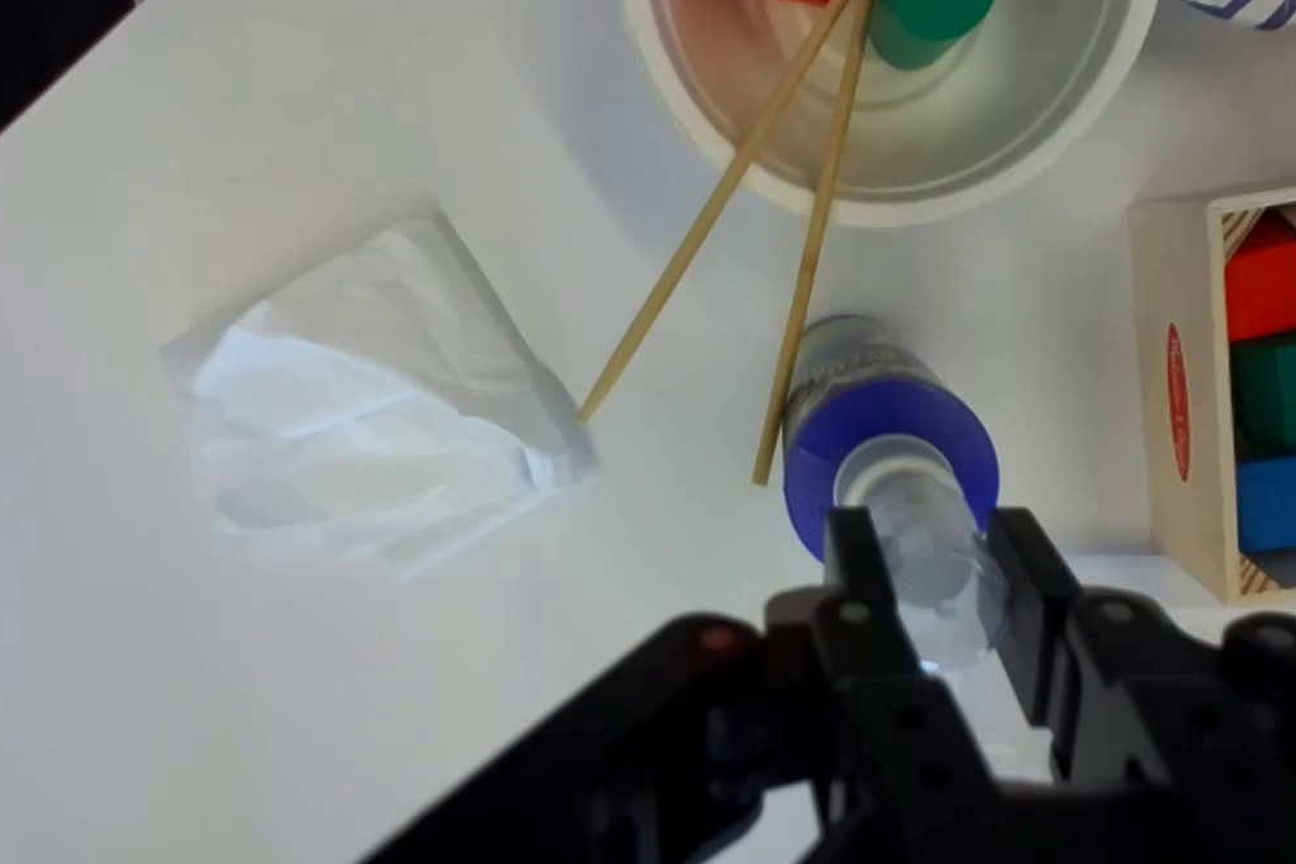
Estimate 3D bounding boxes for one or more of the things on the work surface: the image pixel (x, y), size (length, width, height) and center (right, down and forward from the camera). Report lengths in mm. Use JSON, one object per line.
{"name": "white tissue", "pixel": [385, 402], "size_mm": [134, 112, 30], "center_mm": [-102, -1, 359]}

